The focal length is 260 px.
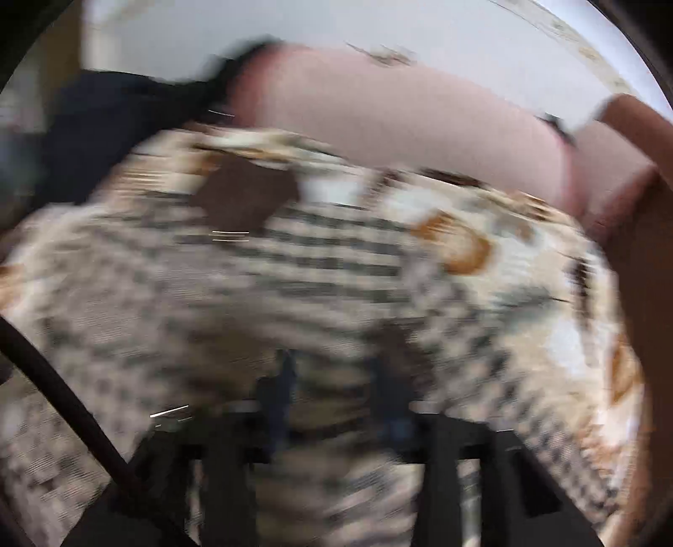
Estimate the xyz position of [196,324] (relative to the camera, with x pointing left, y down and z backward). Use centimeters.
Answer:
(11.6, 3.0, -20.0)

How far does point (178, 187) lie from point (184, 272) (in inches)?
7.61

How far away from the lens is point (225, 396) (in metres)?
0.17

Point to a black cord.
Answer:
[63, 400]

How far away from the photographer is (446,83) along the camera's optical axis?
33.5 centimetres

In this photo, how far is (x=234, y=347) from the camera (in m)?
0.19

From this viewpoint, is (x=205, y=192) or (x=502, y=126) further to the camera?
(x=502, y=126)

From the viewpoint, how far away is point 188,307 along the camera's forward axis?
8.18 inches

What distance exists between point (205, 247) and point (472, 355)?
28.3cm

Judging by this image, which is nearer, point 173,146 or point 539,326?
point 539,326

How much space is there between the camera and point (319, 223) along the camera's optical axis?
0.905 ft

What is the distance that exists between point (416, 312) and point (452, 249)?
0.440 ft

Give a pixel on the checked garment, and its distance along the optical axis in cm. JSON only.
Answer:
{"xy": [253, 295], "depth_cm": 22.6}

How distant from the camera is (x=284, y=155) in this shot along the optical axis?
39.6cm

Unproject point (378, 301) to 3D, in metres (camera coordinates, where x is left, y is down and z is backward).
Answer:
(-0.042, 0.010, -0.233)

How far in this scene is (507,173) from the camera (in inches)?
14.73

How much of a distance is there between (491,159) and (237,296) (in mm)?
478

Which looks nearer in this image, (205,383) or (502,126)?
(205,383)

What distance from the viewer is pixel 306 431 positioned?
16.1 cm
